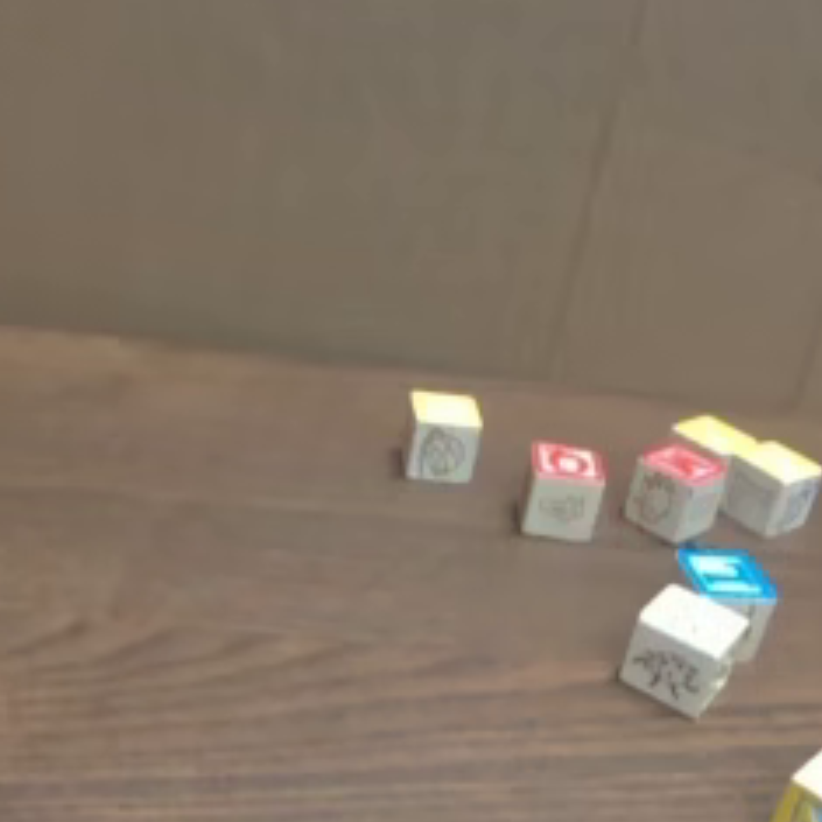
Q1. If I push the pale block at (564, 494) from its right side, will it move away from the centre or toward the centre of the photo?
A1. toward the centre

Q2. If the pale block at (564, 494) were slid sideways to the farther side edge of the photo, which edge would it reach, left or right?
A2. left

